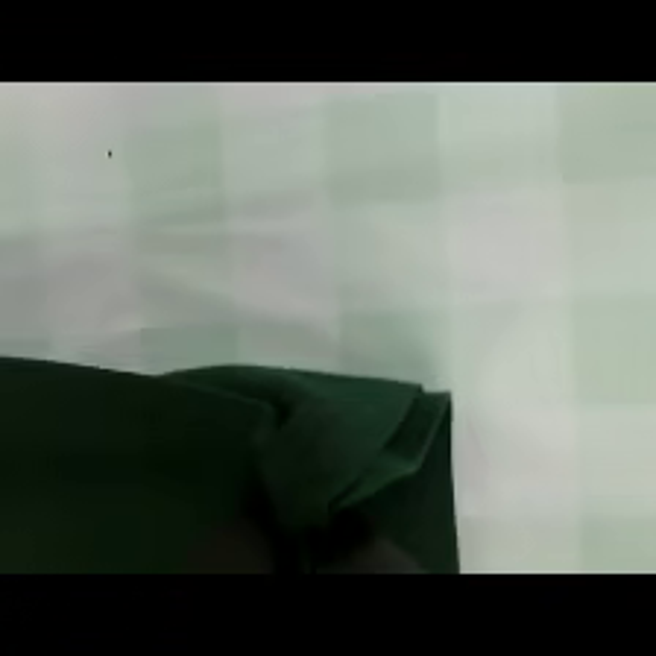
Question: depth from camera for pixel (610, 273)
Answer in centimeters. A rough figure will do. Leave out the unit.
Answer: 23

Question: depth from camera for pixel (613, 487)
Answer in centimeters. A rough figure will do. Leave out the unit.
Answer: 23

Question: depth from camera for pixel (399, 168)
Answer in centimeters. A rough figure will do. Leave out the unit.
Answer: 24

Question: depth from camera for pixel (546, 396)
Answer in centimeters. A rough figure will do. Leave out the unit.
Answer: 24

